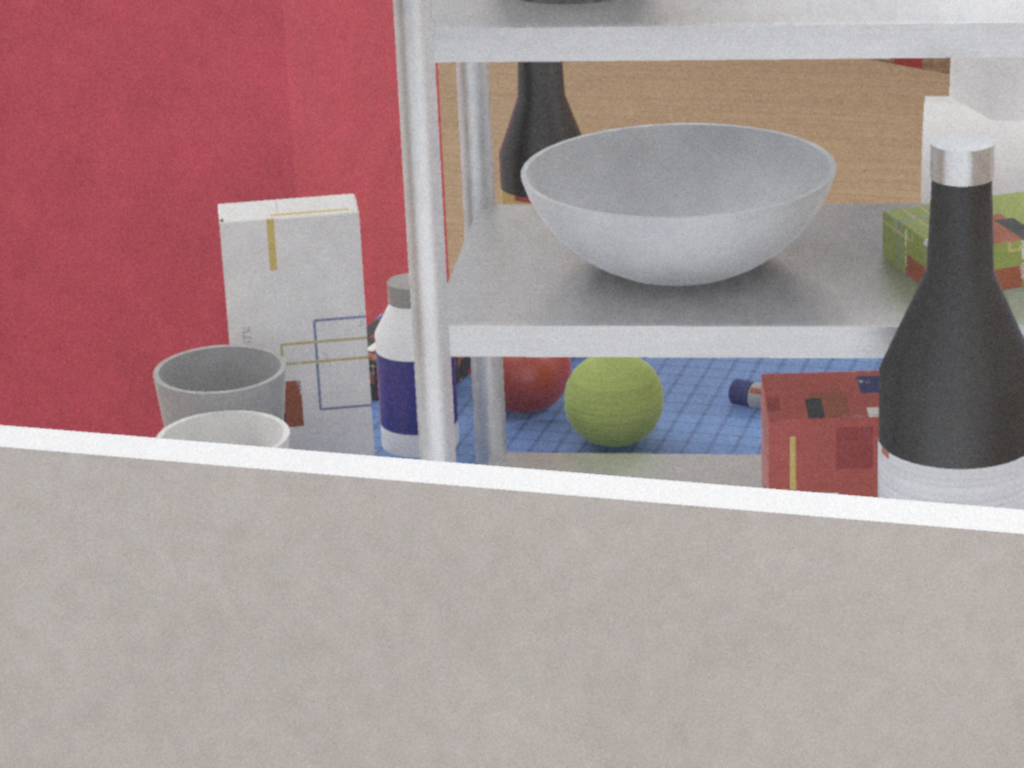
**Estimate depth: the box at (304,311). Answer in metres. Just the number.**
1.66

**Estimate the extra distance from the camera to the spot at pixel (381,306) compared with the spot at pixel (642,386). Answer in metres. Just the number.**
1.20

**How far back from the lens is the bowl at (679,188) (metres)? Just the number.**
1.59

**Which is farther out, the spot at pixel (270,339) or the spot at pixel (955,462)?**
spot at pixel (270,339)

**From the spot at pixel (955,462), how far is the bowl at (679,188) (metres)? Just the number.**
0.32

**The spot at pixel (680,373) — depth (metres)? Just the number.**
1.86

